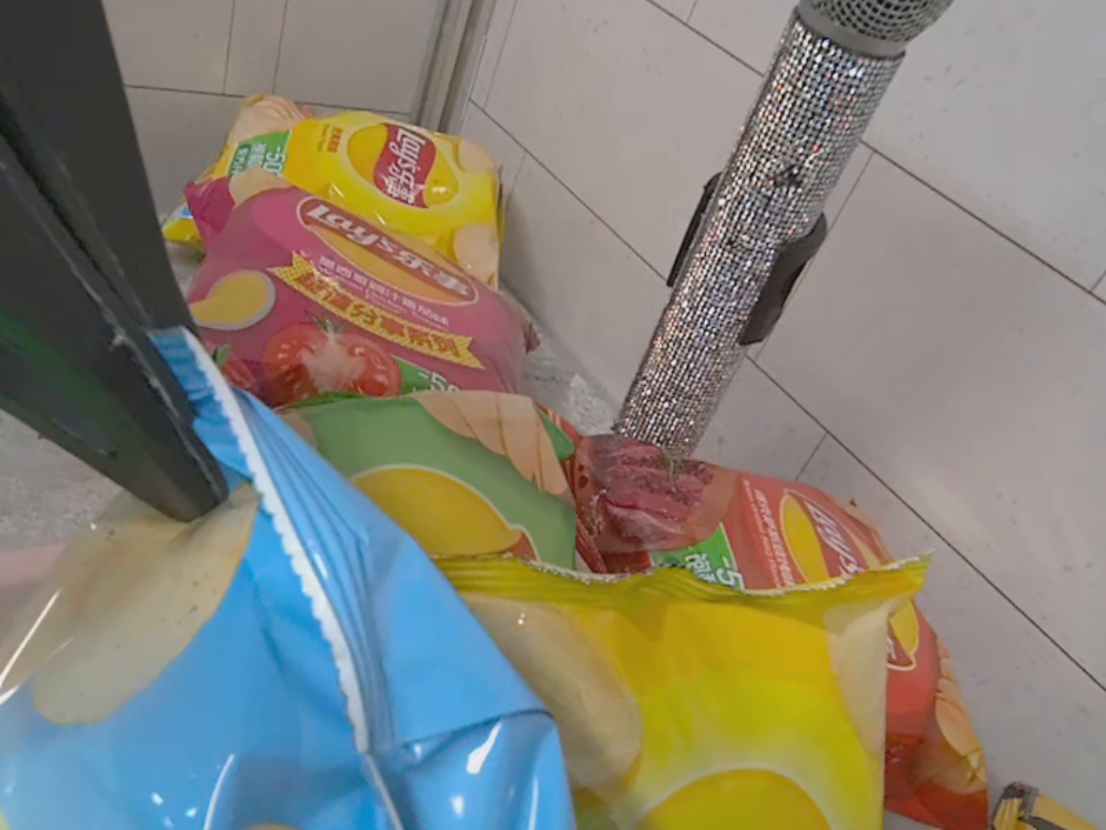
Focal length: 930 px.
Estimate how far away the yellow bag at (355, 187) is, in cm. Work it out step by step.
True size ~ 18.2 cm
Endpoints: (209, 168), (501, 206)
Apparent size = sqrt((501 - 209)**2 + (206 - 168)**2) = 294 px
Distance = focal length * true size / apparent size = 930 * 18.2 / 294 = 57.6 cm
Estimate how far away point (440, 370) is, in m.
0.383
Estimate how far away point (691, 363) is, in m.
0.379
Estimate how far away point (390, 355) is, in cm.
37.7
